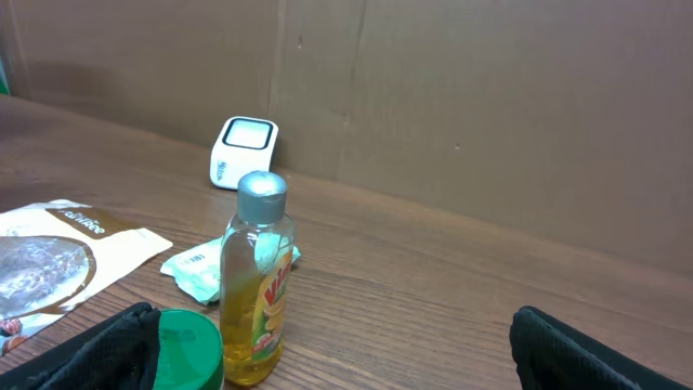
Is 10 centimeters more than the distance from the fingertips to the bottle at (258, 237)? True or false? false
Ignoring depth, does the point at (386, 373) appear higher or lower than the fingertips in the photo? lower
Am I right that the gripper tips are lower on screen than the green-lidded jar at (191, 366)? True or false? false
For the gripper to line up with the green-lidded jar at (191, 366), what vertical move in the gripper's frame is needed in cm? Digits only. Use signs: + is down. +9.2
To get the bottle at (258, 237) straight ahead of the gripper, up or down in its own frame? down
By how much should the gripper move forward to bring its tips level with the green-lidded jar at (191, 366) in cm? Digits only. 5.9
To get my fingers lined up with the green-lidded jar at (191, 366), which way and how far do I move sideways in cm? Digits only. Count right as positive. -8.2
